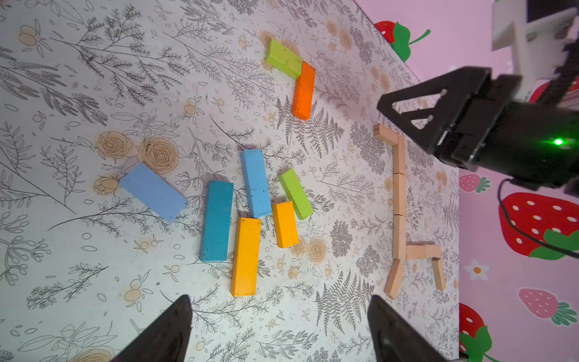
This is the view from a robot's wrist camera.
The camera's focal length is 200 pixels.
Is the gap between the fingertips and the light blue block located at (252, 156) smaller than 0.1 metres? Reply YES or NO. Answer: NO
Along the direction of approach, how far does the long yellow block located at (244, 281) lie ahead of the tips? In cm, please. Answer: roughly 11.1 centimetres
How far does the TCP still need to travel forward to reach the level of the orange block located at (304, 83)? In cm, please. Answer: roughly 30.6 centimetres
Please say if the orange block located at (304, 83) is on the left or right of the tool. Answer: right
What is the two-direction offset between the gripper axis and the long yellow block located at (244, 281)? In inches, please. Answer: 1.8 inches left; 4.7 inches down
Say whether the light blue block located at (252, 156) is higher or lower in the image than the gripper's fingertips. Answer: higher
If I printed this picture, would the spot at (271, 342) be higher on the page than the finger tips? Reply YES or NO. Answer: NO
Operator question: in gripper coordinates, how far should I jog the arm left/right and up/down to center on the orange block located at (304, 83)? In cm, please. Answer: 3.7 centimetres right; 8.1 centimetres up
